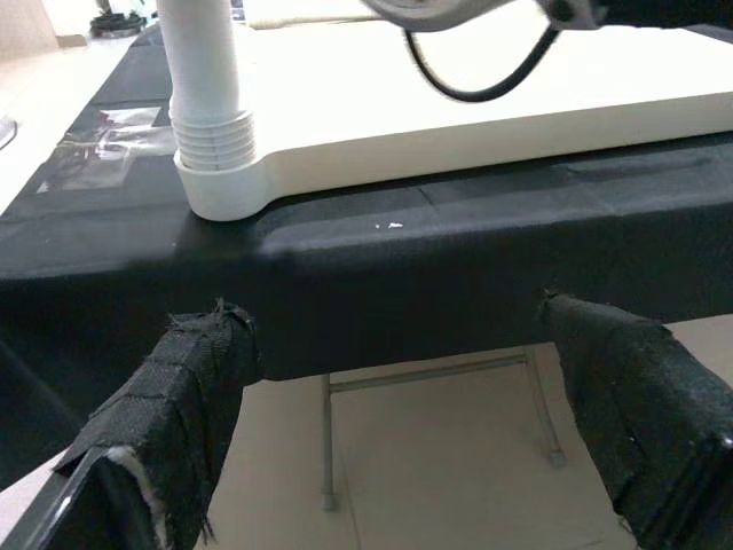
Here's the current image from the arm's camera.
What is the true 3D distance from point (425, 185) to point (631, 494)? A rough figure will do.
around 27 centimeters
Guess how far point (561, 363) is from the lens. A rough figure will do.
around 10 centimeters
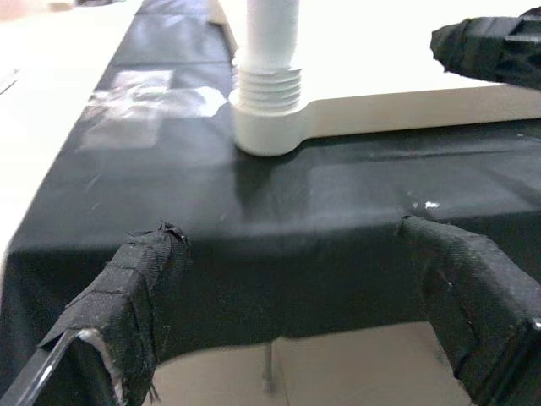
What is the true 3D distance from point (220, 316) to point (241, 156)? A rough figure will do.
around 12 centimeters
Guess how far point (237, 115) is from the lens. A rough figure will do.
around 27 centimeters
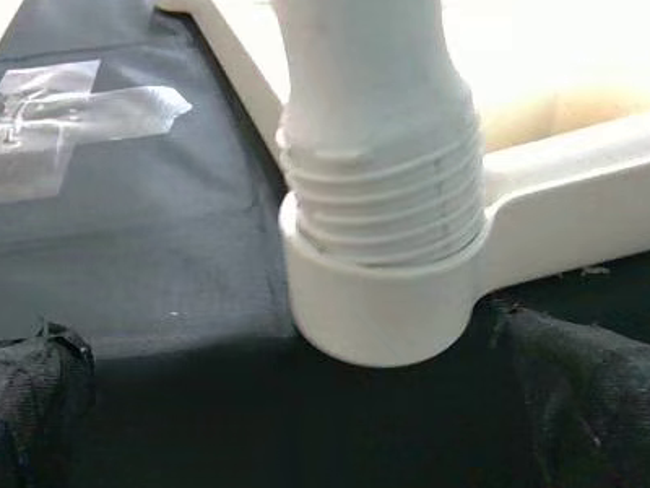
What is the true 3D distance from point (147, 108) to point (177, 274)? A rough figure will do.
around 15 centimeters
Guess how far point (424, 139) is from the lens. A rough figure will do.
around 17 centimeters
